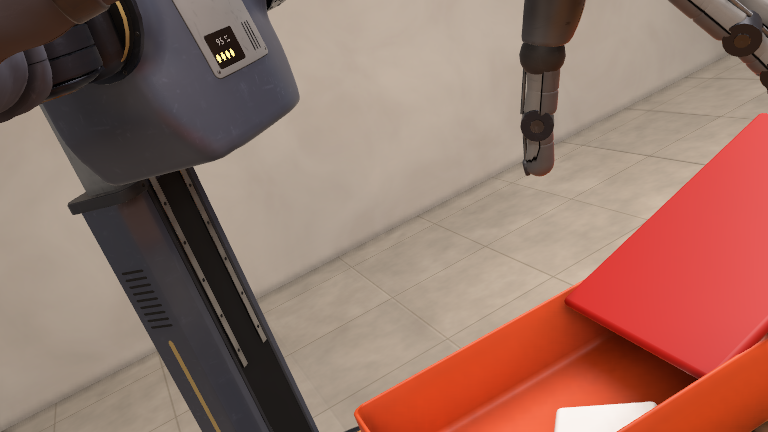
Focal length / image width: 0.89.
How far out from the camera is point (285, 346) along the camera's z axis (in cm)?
233.0

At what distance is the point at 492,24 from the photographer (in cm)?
295.9

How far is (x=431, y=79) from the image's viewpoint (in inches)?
113.97

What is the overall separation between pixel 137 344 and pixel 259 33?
206.5 cm

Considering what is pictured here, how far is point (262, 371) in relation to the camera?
1039mm

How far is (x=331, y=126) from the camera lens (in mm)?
2759

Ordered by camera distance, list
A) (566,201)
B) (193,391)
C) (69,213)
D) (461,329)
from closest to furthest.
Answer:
(193,391), (461,329), (69,213), (566,201)

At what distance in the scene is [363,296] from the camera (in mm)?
2469

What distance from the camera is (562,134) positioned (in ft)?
10.570

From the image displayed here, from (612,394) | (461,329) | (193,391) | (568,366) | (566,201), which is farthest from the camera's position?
(566,201)

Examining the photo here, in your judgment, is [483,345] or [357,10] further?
[357,10]

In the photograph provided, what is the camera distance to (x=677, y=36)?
3.382 meters

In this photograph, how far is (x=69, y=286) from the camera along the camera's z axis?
2.482 meters

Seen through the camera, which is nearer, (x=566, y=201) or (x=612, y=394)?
(x=612, y=394)

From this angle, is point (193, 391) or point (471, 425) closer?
point (471, 425)

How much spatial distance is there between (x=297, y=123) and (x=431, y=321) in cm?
101.4

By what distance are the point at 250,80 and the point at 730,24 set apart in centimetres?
62.2

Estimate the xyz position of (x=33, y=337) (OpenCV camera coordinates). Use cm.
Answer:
(-126.3, 43.8, 246.7)

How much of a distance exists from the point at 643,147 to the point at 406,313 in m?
1.297

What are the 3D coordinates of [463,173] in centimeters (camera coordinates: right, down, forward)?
(35.4, -18.9, 304.8)

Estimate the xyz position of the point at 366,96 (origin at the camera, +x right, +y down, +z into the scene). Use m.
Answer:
(-0.071, -0.487, 2.793)

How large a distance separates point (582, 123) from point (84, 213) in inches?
108.09

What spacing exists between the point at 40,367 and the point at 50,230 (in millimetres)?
513
